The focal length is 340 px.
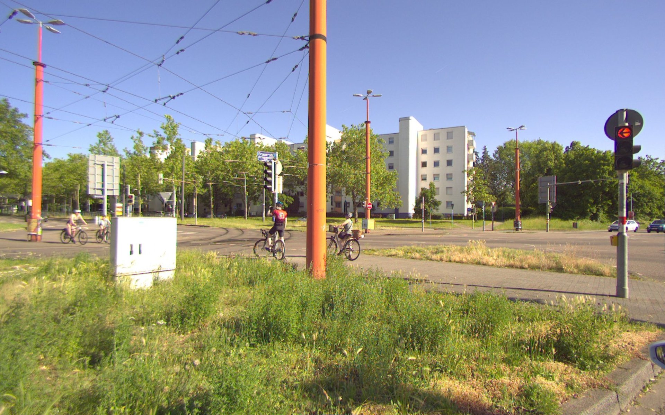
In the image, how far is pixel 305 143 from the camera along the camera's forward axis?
24.9ft

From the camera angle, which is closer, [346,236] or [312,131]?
[312,131]

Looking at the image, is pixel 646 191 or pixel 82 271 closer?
pixel 82 271

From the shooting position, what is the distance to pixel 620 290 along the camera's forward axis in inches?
259

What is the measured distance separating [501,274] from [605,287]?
2.14m

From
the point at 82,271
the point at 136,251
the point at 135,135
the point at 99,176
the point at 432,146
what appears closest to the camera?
the point at 82,271

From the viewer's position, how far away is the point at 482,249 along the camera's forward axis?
38.9 feet

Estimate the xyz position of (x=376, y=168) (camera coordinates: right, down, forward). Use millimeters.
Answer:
(6594, -6349, 54565)

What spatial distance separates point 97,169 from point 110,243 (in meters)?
28.1

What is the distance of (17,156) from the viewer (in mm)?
55867

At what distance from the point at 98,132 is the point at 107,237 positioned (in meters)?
60.3

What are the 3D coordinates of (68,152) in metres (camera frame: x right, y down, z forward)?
(-49.30, -10.18, 63.13)

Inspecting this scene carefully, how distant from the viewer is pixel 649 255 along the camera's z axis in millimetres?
12526

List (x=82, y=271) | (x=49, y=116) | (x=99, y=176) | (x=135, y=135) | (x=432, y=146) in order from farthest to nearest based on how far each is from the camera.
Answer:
(x=432, y=146), (x=135, y=135), (x=99, y=176), (x=49, y=116), (x=82, y=271)

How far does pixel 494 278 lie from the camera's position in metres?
8.05

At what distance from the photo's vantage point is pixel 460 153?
69632mm

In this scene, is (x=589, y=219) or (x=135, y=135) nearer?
(x=135, y=135)

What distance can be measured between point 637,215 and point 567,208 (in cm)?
2499

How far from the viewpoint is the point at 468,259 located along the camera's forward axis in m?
11.2

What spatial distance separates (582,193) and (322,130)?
206 ft

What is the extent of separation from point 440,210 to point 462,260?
206ft

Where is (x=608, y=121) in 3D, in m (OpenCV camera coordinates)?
(5.49, -1.71, 6.85)

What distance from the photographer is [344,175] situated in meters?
54.7
